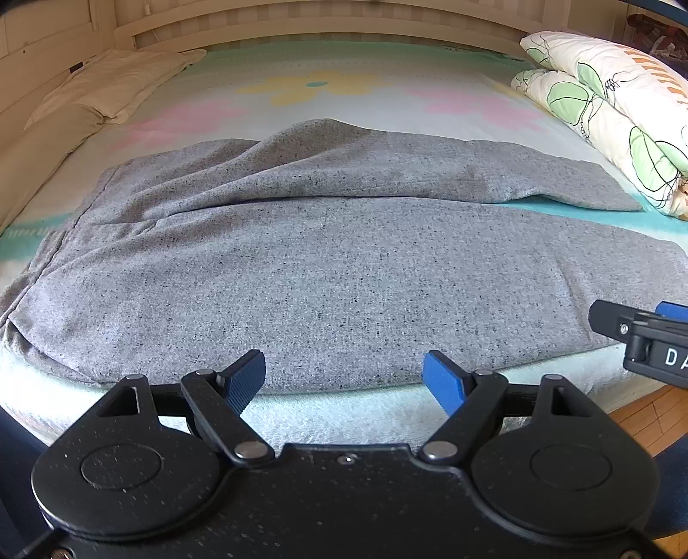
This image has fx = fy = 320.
Tell me the distance between the camera and the point at (485,364). Measure in cm.
Estimated at 19.8 centimetres.

Tell me the distance between the camera and the point at (143,457). Measure in cm.
Estimated at 5.4 centimetres.

Tell me the distance between the camera and the point at (294,431). Measure in cm.
Estimated at 17.5 centimetres.

